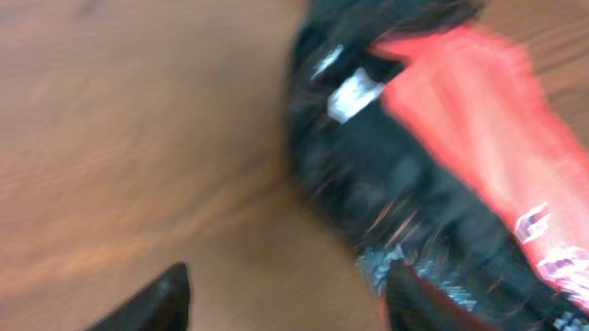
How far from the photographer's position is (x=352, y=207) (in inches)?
9.52

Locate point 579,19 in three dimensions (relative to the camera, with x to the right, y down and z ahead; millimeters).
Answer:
(327, -168, 390)

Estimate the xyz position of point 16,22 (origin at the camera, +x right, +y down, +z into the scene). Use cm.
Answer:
(-27.1, -14.0, 31.5)

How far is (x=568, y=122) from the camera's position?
12.67 inches

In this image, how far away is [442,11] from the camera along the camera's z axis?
0.334 m

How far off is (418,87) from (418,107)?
0.021m

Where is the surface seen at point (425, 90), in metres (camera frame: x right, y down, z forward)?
(0.117, -0.067, 0.302)

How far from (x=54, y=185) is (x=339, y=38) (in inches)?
10.08

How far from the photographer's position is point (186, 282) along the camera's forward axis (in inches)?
3.57

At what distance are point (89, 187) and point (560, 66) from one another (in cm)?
46.5

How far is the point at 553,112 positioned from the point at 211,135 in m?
0.324

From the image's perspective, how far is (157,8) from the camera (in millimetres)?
339

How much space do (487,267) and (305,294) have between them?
0.424ft

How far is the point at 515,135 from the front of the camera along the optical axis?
289 mm

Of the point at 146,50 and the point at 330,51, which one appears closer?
the point at 330,51

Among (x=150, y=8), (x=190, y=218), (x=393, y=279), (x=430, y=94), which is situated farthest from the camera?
(x=150, y=8)

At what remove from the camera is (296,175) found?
26.9 cm

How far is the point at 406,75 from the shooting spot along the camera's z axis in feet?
1.001

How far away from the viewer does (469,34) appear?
352 millimetres

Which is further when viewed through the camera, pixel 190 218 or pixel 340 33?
pixel 340 33

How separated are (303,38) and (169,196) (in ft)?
0.558

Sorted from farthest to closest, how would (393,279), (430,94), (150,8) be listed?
(150,8) > (430,94) > (393,279)
